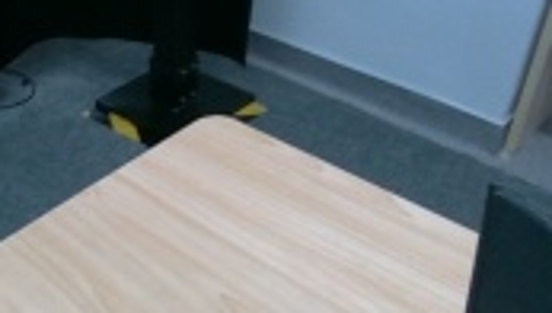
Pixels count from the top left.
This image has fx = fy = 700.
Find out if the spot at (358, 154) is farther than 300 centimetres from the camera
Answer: No.
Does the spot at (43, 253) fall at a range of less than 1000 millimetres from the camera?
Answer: Yes.
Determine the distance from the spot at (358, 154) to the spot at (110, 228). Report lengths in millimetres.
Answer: 1182 millimetres.
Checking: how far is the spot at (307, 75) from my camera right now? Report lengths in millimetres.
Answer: 1925 millimetres.
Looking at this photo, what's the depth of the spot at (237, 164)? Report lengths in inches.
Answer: 24.3 inches.
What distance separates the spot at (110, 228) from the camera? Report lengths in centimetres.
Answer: 53.3 centimetres.
